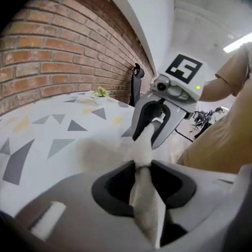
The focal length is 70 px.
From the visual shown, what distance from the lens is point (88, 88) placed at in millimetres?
510

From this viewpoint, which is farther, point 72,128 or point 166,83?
point 72,128

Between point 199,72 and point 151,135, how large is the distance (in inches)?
5.39

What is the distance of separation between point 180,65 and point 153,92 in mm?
75

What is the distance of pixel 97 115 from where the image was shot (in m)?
0.29

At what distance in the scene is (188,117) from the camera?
126mm

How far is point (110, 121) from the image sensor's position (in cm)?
27.5

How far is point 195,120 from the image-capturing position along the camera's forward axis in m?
3.02

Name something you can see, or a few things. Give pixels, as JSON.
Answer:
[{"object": "brick wall", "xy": [55, 50]}]

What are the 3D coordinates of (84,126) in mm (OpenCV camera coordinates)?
(-126, 2, 218)

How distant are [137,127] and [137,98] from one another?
1005 mm

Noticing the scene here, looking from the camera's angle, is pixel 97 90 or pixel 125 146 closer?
pixel 125 146

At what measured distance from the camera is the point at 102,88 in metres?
0.33

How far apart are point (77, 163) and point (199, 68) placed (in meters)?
0.28

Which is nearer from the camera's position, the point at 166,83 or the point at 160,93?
the point at 166,83

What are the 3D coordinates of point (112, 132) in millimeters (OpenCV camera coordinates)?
(-40, 20, 229)

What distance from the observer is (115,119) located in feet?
0.98

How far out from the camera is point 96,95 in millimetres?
342
